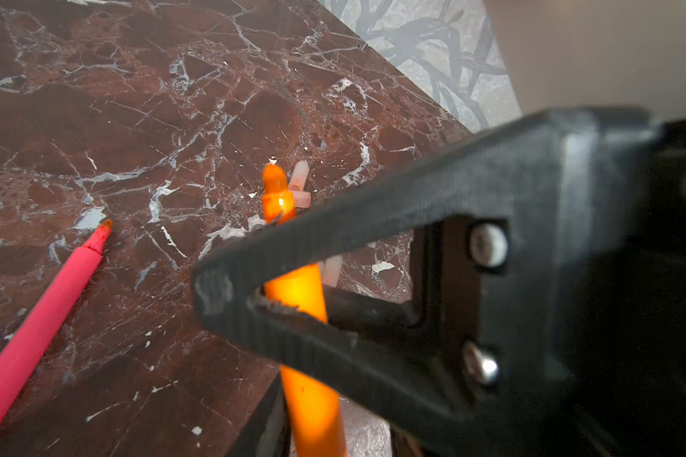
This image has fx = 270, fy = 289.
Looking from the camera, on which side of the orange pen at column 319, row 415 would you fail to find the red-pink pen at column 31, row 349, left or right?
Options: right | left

right

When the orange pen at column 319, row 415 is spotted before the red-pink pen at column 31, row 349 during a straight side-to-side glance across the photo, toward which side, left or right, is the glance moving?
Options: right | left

left

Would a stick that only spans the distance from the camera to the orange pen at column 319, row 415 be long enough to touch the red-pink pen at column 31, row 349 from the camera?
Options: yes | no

no

